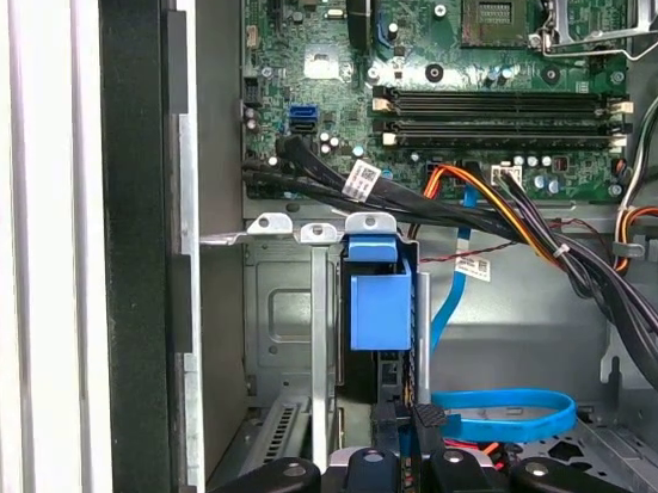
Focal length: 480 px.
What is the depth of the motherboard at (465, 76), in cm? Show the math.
Actual size ≈ 24.5 cm
Edge pixels: (241, 76), (626, 76)
Size in the image = 626 - 241 = 385 px
Depth = focal length · actual size / size in the image = 480 · 24.5 / 385 = 30.5 cm
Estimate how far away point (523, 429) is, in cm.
16.4
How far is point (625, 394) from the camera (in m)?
0.312
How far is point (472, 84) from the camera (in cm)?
30.3
